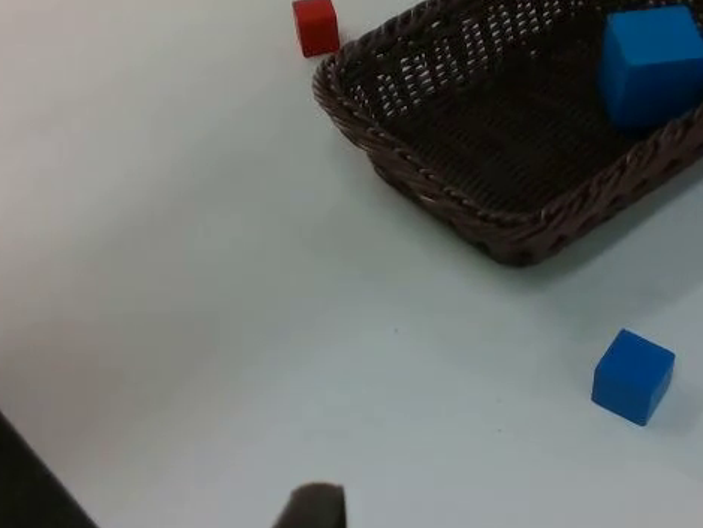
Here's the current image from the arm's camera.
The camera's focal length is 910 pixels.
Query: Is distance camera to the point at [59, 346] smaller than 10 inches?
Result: no
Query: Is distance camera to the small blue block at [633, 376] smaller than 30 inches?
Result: yes
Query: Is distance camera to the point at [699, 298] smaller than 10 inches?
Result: no
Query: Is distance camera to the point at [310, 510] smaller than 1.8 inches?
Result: no
